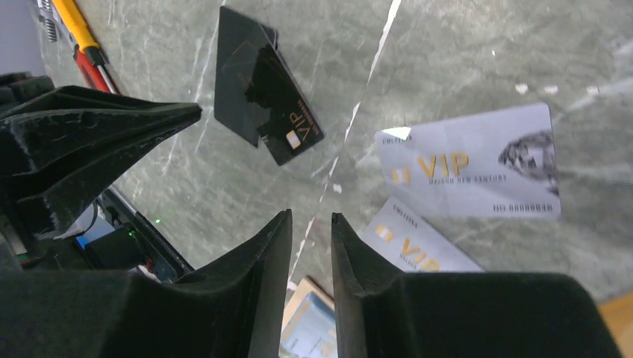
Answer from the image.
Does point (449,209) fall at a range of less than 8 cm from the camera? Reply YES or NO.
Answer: NO
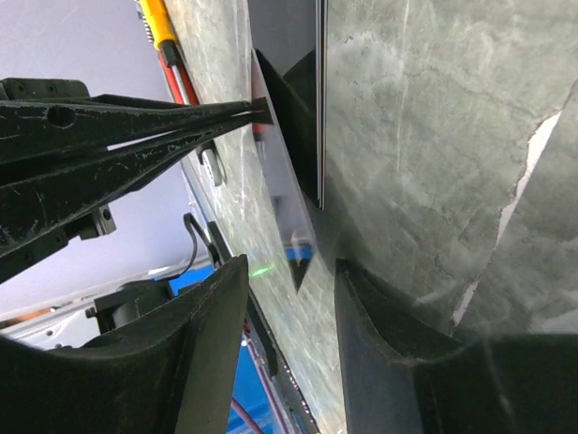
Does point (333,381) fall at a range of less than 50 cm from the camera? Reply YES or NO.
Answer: YES
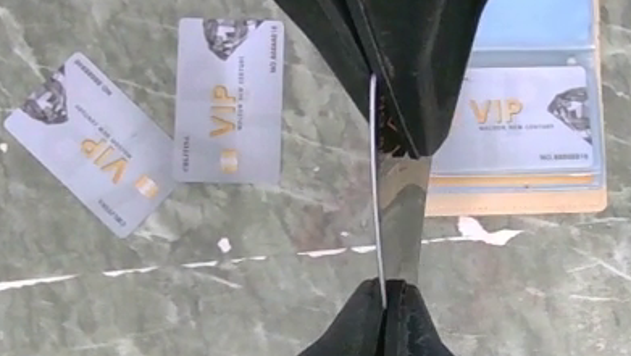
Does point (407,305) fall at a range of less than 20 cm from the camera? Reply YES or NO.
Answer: YES
